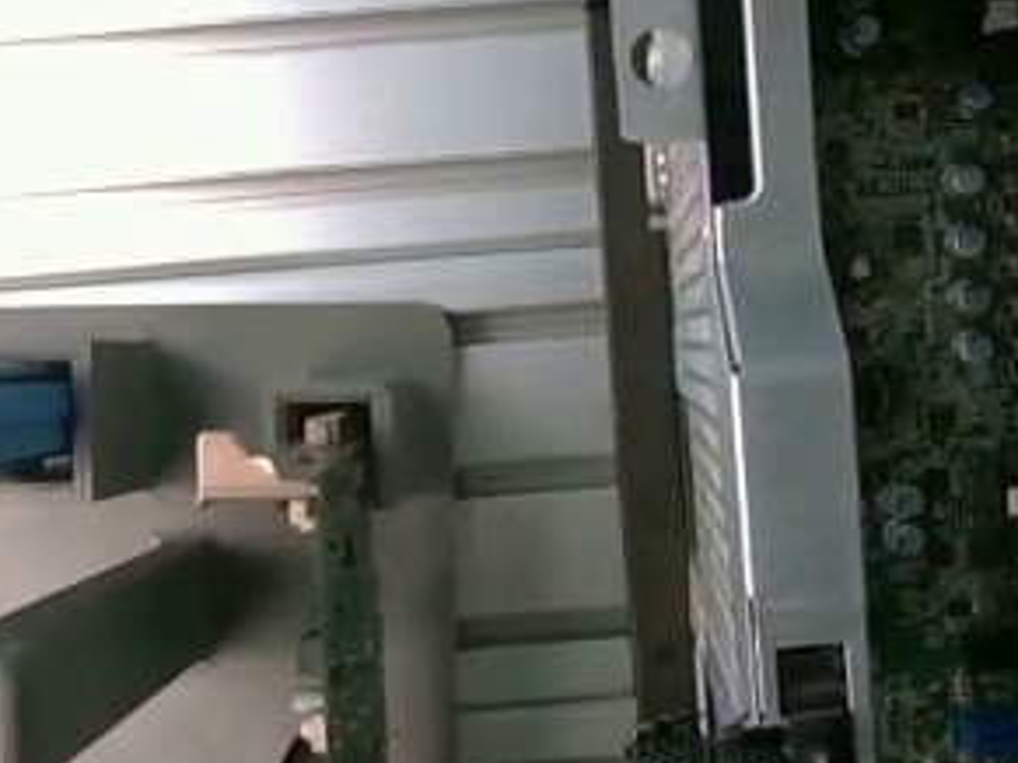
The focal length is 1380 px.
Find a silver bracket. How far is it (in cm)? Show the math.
Pixel: (655, 8)
Edge pixels: (617, 64), (701, 57)
Span in pixels = √((701 − 617)² + (64 − 57)²) = 84 px
Physical span ≈ 1.3 cm
Depth = focal length × physical span ÷ span in pixels = 1380 × 1.3 ÷ 84 = 21.4 cm
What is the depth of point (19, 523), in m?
0.354
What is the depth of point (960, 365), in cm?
34.0
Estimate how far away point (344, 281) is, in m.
0.359
